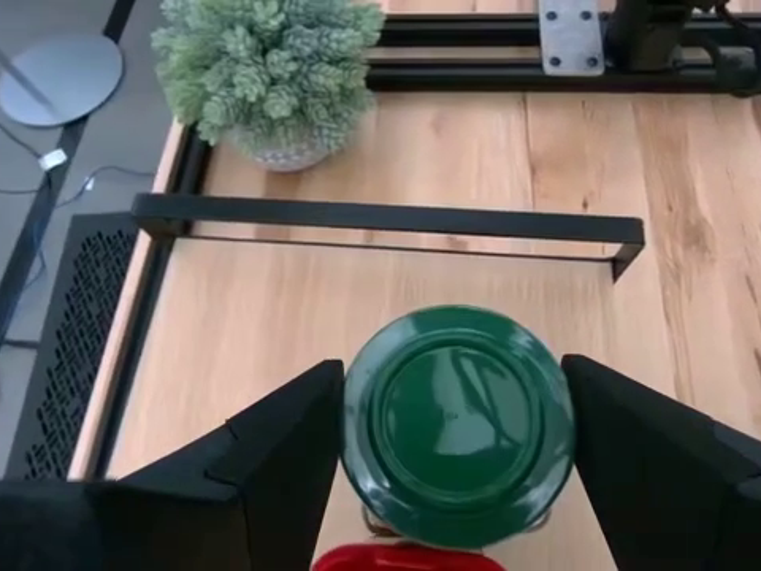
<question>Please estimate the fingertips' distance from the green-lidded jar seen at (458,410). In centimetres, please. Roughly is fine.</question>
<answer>Approx. 2 cm</answer>
